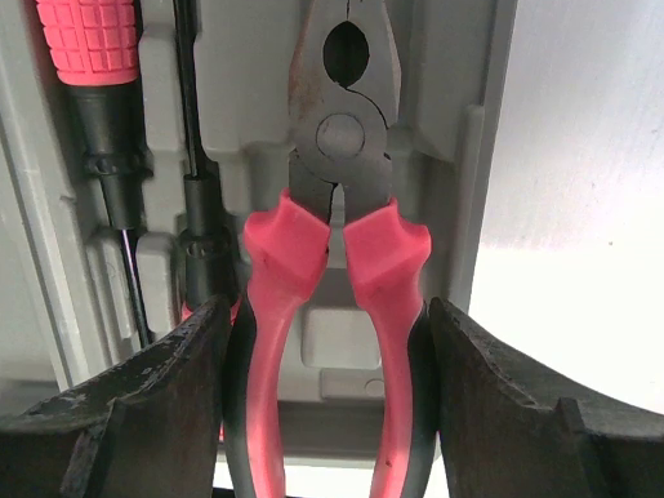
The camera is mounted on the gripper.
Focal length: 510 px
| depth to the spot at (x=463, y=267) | 15 centimeters |
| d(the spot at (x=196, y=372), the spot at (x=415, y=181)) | 9 centimeters |
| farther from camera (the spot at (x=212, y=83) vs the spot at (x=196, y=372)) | the spot at (x=212, y=83) |
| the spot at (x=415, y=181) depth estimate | 15 centimeters |
